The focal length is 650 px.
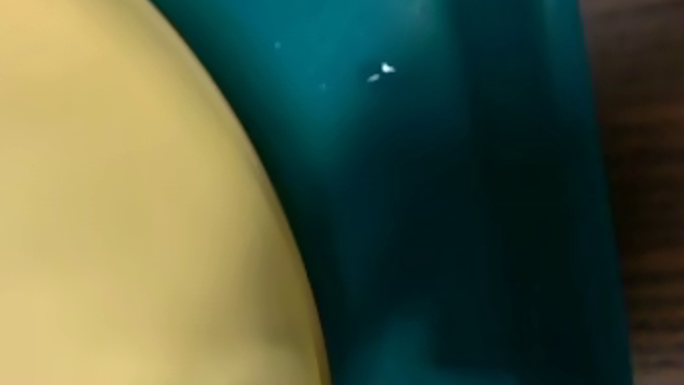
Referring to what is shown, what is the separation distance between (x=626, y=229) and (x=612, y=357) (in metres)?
0.021

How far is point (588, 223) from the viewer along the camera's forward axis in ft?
0.338

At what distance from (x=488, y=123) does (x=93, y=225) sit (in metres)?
0.072

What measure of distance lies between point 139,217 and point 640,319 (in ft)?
0.280

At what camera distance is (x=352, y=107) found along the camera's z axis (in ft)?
0.354

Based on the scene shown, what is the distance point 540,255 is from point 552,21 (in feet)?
0.118

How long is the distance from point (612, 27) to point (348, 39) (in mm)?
39

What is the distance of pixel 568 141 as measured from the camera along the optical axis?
101 millimetres

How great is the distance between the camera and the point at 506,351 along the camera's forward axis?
0.109 meters

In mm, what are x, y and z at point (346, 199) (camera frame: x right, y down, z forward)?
(1, 1, 110)

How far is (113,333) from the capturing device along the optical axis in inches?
4.71

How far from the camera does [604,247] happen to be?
103 millimetres

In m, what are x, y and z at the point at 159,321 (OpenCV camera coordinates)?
(-0.034, 0.024, 0.117)

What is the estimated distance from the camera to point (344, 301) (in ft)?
0.372

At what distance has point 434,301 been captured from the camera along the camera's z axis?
11.0 cm

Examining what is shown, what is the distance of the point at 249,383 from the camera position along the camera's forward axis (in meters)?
0.116

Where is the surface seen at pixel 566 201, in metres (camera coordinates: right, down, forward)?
(0.035, 0.002, 0.103)

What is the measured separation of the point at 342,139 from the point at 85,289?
0.056 metres
